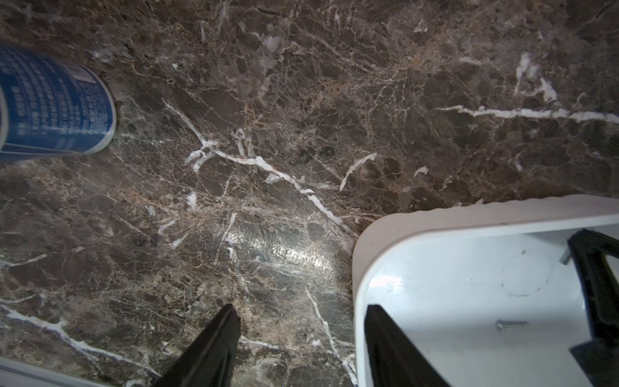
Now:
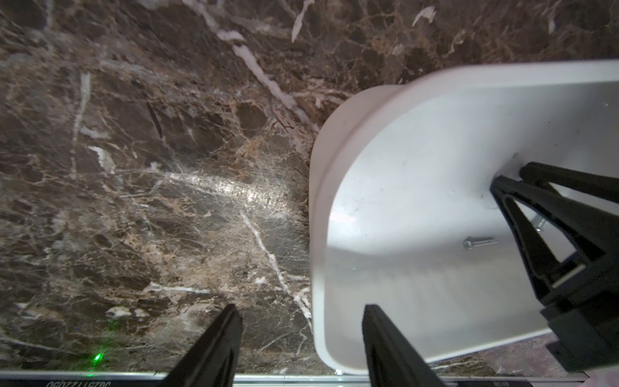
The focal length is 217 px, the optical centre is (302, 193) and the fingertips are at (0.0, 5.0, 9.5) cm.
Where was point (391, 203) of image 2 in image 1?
[418, 286]
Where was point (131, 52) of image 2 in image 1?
[257, 202]
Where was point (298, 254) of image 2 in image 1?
[345, 323]
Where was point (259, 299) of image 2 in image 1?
[314, 360]
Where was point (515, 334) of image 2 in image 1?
out of view
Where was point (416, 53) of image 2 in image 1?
[419, 190]
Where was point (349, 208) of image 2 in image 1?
[384, 289]
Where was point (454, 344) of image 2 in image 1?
out of view
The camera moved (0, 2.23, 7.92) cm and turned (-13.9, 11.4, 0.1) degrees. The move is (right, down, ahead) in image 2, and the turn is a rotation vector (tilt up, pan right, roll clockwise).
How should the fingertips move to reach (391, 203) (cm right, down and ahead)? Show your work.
In image 1: (418, 286)
Lens distortion: small
With the camera's turn undone = (418, 286) rotated by (13.9, -11.4, -0.1) degrees = (362, 224)
Shift in x = 362 - 391 = -29 px
Pixels from centre = 362 - 302 = 60 px
Depth = (focal length * move right - pixels from centre * move ahead) / shift = (217 * 0 - 60 * 7.92) / (-29) = (0 - 475.2) / (-29) = -475.2 / (-29) = 16.4 cm
Right of the camera = (x - centre x) * depth / focal length = (391 - 302) * 16.4 / 217 = 6.7 cm
Down from the camera = (y - centre y) * depth / focal length = (203 - 193) * 16.4 / 217 = 0.8 cm
Offset = (right, down, depth) - fingertips = (6.7, 0.8, 16.4) - (0.0, 5.0, 9.5) = (6.7, -4.2, 6.9) cm
Is that point where the fingertips would close? no
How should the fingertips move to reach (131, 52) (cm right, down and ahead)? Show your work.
In image 1: (257, 202)
Lens distortion: small, but non-square pixels can throw off triangulation
Depth by eye: about 9.8 cm
Right of the camera: about -7.8 cm
Down from the camera: about -6.0 cm
Offset = (right, down, depth) - fingertips = (-7.8, -6.0, 9.8) - (0.0, 5.0, 9.5) = (-7.8, -11.0, 0.3) cm
Is that point where the fingertips would close? no
